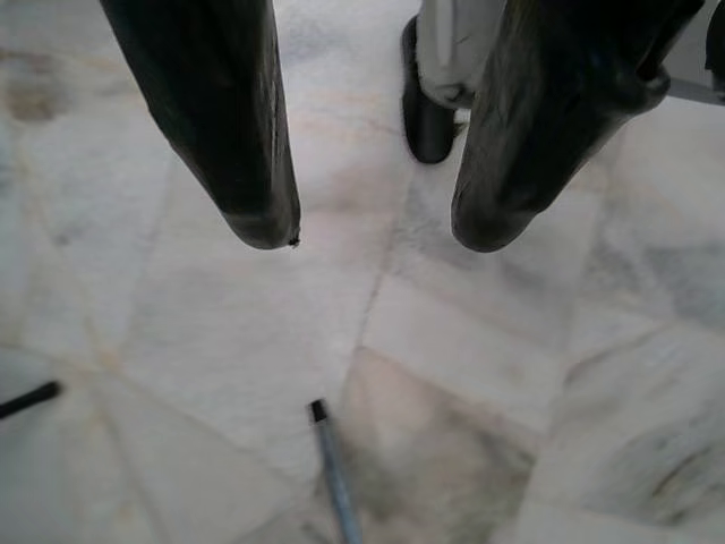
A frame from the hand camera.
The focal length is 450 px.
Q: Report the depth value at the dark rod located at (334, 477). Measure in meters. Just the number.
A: 0.538
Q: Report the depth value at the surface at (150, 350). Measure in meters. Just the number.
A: 0.631
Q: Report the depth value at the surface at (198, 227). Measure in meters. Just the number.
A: 0.622
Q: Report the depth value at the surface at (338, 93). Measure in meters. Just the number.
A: 0.608
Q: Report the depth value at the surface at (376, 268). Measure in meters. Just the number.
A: 0.624
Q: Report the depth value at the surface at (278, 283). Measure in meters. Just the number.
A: 0.626
